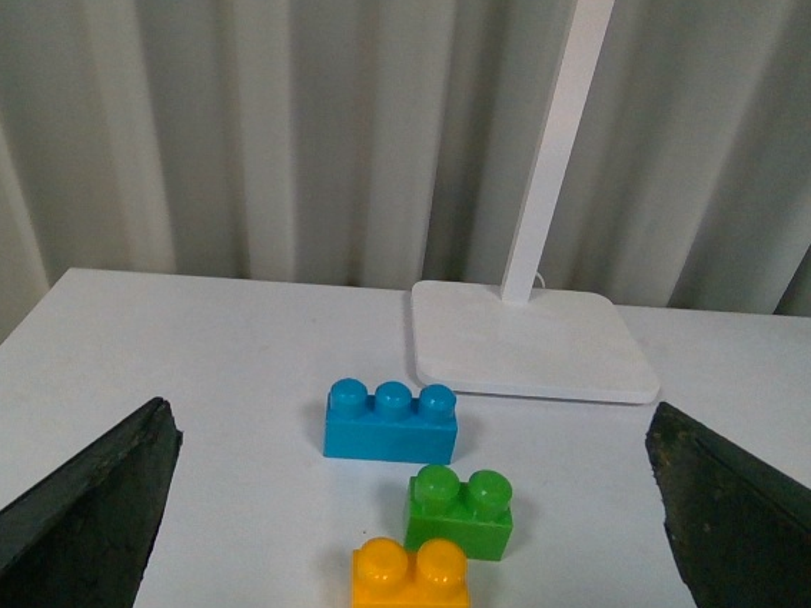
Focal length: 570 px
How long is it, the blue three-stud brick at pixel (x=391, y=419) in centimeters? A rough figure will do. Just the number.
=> 9
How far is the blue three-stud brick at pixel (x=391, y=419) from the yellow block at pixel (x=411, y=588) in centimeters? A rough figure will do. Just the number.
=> 13
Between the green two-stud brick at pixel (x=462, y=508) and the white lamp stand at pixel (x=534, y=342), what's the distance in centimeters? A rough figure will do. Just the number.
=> 25
